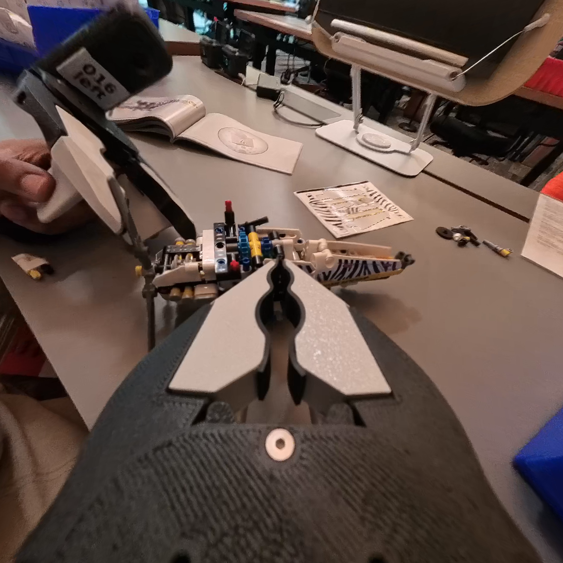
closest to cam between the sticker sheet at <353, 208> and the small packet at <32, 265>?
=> The small packet, it seems.
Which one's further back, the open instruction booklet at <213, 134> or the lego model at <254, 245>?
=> My answer is the open instruction booklet.
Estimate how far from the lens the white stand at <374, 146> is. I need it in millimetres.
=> It's roughly 479 millimetres from the lens.
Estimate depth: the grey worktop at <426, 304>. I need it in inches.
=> 9.5 inches or so.
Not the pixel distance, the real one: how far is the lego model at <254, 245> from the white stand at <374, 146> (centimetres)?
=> roughly 45.1 centimetres
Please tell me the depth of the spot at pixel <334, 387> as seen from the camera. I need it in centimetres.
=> 6.5 centimetres from the camera.
